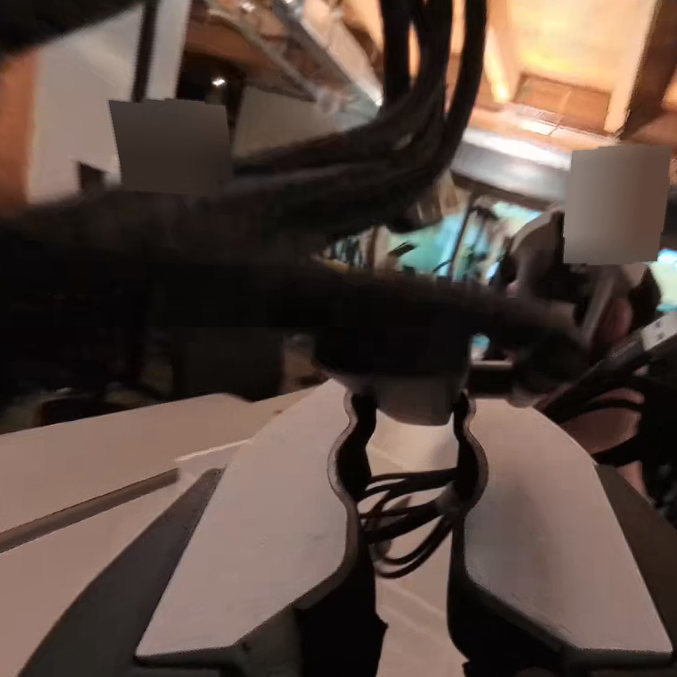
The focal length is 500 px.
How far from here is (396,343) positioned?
0.222 ft

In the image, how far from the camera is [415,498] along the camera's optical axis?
1.304 feet

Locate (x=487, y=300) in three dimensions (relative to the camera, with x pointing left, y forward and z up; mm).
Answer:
(-21, 68, 5)

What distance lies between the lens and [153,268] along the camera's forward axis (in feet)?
0.184

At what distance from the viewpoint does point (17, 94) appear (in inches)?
109.35

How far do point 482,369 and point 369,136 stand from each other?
4.6cm

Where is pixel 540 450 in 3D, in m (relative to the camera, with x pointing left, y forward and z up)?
(-0.040, 0.090, -0.022)

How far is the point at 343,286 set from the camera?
0.063 m

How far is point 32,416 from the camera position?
2.112 metres

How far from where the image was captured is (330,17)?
5089 mm

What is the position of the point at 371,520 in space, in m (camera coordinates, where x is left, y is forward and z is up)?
(-0.019, 0.241, -0.094)

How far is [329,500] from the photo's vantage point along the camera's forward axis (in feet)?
0.276

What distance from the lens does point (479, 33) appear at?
0.321 ft
